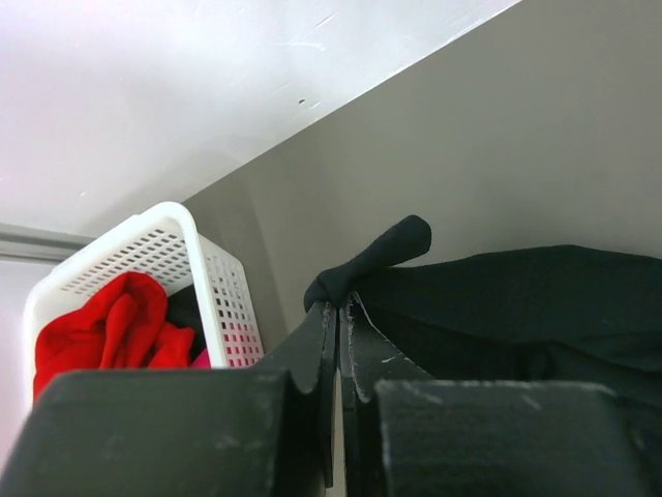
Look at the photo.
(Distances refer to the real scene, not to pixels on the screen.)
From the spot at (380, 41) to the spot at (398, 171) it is 4.3 inches.
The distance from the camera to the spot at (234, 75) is 12.9 inches.
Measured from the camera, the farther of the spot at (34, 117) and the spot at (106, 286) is the spot at (106, 286).
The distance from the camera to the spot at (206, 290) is 12.3 inches.
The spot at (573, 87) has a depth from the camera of 12.2 inches.
